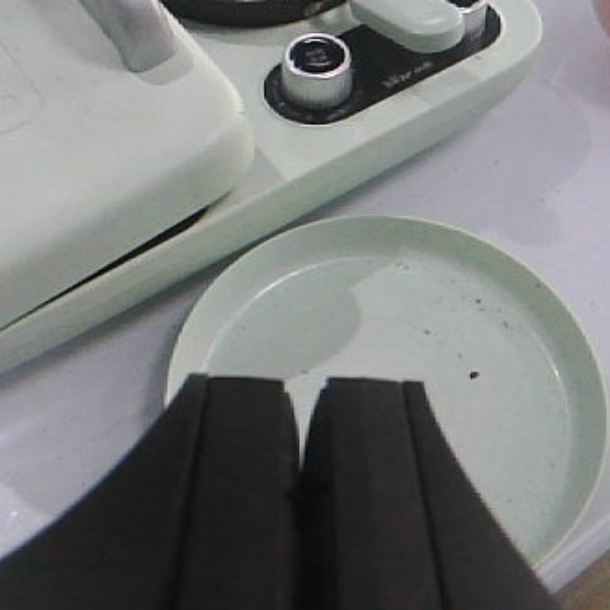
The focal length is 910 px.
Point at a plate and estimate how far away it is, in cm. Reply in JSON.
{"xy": [398, 298], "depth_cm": 43.3}
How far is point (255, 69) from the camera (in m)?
0.449
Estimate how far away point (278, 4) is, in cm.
45.6
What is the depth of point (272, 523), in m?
0.086
